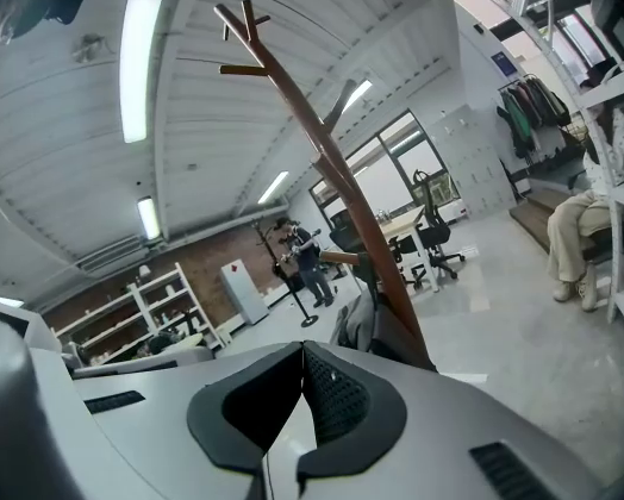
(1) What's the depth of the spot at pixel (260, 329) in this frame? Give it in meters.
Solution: 3.260 meters
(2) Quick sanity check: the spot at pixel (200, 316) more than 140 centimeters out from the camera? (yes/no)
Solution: Yes
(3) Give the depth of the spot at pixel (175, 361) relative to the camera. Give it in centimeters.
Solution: 8.6 centimeters
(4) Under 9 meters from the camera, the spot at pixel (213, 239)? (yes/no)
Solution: Yes
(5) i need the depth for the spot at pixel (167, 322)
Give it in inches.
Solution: 102.5 inches
